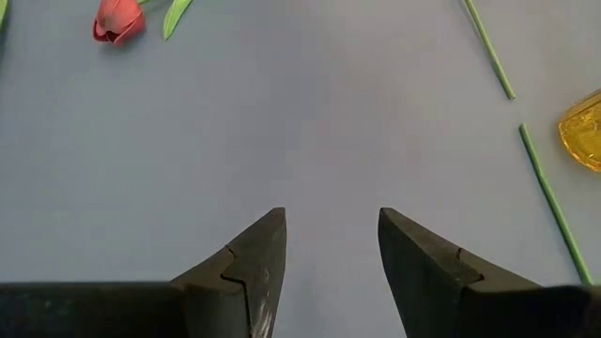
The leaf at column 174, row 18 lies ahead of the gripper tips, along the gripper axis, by 229mm.
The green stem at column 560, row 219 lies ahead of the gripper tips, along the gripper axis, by 98mm.
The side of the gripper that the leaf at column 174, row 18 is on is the left.
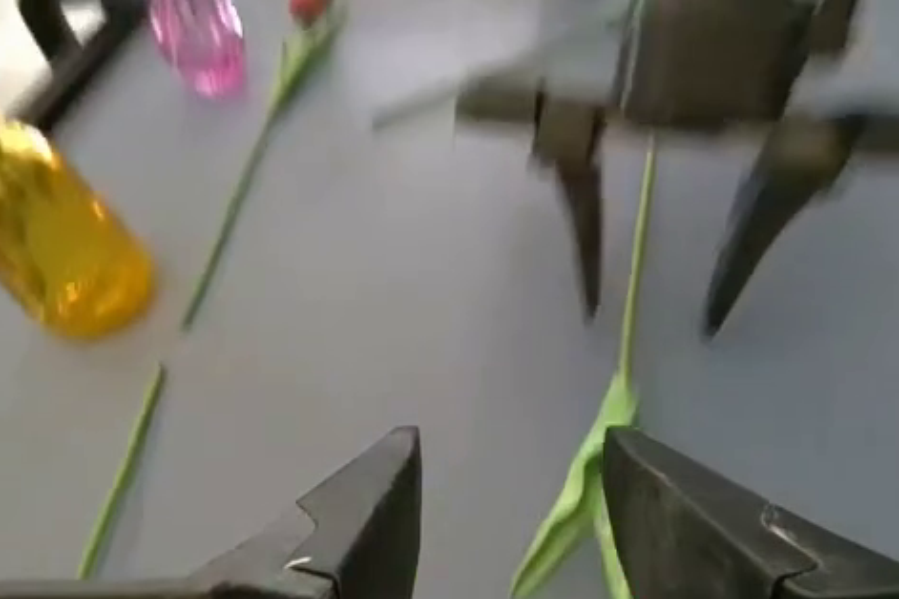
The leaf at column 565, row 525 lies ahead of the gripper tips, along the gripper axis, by 109mm.
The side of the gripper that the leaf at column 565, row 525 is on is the right.
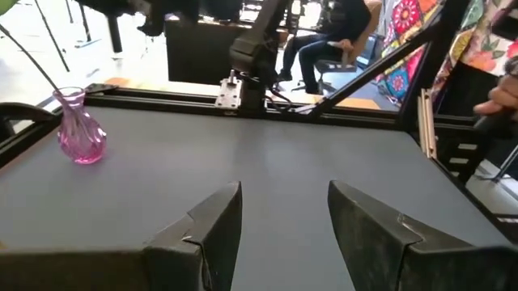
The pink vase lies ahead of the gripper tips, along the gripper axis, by 264mm.
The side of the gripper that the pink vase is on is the left.
